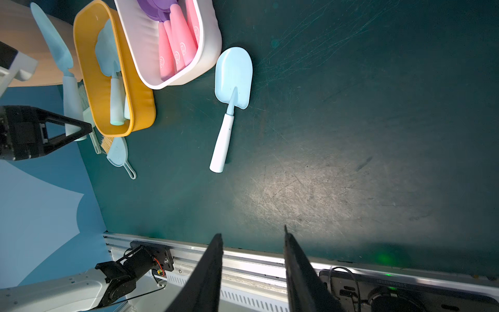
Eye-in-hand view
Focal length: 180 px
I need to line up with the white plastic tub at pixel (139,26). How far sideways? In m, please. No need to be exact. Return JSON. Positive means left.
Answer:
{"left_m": 0.21}
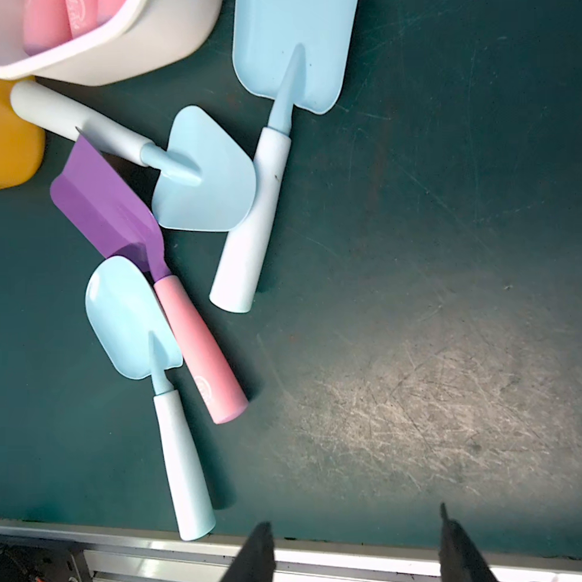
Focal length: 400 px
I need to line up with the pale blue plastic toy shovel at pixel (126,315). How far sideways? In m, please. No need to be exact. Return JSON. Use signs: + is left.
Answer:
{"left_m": 0.17}
